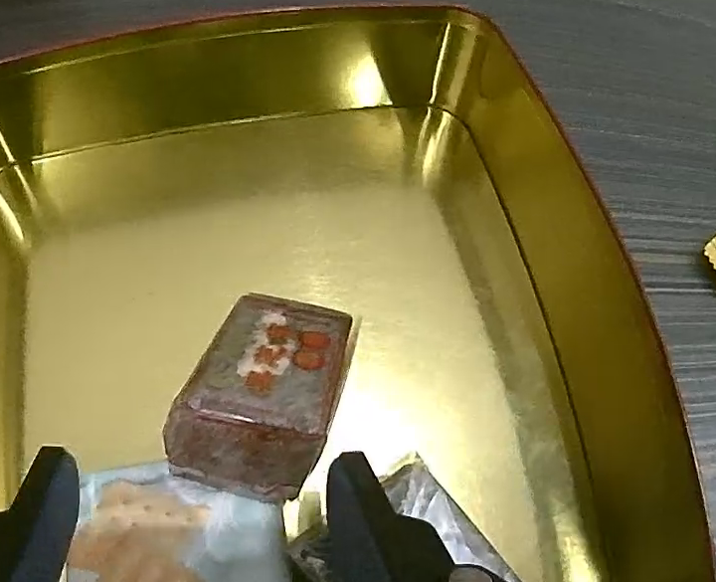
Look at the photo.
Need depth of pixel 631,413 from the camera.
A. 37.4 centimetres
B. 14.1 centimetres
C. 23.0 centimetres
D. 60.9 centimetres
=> B.
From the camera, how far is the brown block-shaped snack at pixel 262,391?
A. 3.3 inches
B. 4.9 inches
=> B.
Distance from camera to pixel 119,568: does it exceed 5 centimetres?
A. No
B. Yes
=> B.
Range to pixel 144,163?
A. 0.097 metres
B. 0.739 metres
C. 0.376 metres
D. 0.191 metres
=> D.
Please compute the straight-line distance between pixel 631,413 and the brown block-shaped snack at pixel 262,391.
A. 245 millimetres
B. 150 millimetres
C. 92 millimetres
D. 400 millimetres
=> C.
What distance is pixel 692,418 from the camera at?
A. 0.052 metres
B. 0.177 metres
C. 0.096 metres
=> B.
